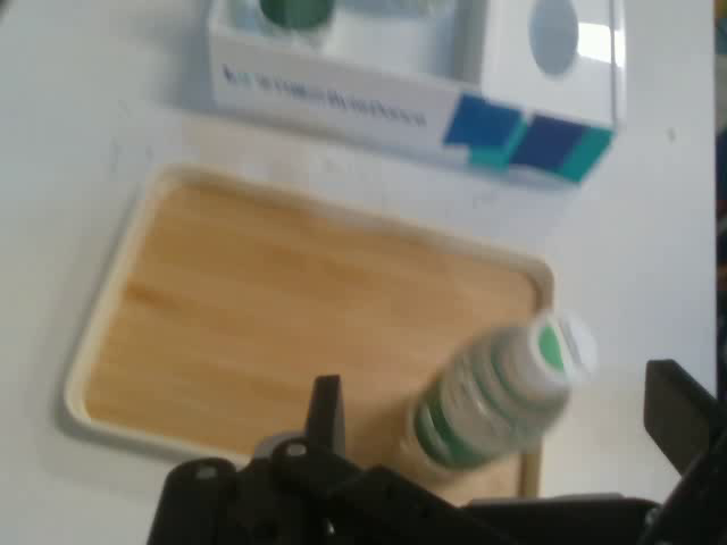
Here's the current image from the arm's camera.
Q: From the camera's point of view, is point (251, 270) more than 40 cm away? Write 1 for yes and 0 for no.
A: 1
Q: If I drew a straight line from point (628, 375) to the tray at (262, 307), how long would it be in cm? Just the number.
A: 26.6
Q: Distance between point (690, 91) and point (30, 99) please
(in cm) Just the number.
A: 55.1
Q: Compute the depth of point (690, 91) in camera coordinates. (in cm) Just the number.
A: 62.3
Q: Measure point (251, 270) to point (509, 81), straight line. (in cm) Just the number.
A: 22.8
